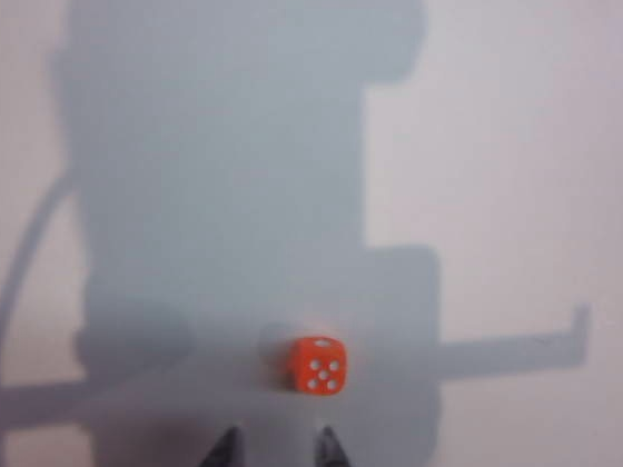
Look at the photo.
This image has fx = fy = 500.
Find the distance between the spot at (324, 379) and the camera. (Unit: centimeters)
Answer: 13.0
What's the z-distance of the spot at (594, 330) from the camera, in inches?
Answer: 6.0
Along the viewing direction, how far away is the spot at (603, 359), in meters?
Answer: 0.154
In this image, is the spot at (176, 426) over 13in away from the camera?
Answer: No.
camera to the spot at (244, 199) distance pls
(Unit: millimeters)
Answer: 131
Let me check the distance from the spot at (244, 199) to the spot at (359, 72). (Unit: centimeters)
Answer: 4.4
